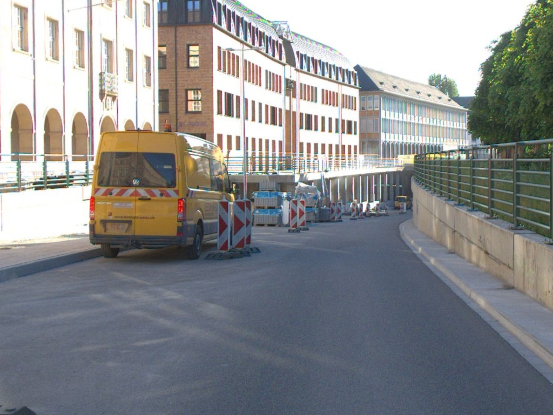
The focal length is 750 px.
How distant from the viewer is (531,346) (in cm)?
713

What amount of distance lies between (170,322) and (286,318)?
1.30 m

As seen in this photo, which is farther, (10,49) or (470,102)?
(470,102)

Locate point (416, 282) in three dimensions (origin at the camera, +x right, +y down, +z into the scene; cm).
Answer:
(224, 114, 1197)

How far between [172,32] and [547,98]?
151 feet

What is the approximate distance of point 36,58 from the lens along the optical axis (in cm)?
3776

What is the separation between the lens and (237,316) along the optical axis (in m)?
8.94

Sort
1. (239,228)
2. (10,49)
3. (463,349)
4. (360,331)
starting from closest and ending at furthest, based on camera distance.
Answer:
(463,349)
(360,331)
(239,228)
(10,49)

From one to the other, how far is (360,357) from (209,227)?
10.4 metres

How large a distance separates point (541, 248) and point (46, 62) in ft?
112

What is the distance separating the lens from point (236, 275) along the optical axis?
12.8 m

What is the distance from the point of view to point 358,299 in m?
10.0

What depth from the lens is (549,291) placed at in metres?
8.75

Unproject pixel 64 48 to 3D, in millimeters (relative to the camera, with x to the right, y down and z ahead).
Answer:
(-11337, -8135, 40877)

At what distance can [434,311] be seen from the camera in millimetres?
9063

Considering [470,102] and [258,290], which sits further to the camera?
[470,102]

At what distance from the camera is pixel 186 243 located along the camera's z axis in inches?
608

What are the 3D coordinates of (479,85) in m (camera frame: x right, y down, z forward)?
(14.65, -8.42, 53.22)

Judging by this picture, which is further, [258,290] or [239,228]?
[239,228]

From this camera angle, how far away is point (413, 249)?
18.7m

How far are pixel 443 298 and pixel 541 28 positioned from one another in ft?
82.6

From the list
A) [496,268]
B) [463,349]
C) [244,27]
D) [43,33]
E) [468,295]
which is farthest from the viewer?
[244,27]

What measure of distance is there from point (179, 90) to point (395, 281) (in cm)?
5714
